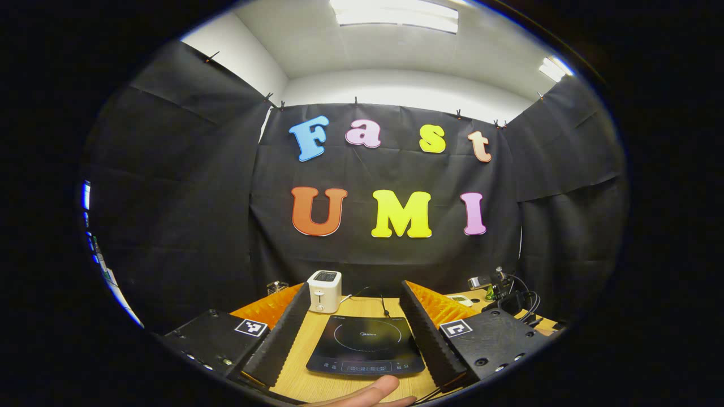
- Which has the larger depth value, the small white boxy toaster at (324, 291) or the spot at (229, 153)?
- The spot at (229, 153) is further away.
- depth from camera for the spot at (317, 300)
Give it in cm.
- 57.3 cm from the camera.
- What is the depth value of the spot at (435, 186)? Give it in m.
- Around 1.006 m.
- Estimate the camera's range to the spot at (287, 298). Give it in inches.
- That's 4.6 in.
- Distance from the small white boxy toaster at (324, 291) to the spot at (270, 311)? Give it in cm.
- It comes to 56.6 cm.
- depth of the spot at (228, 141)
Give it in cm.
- The camera is 79.2 cm from the spot at (228, 141).
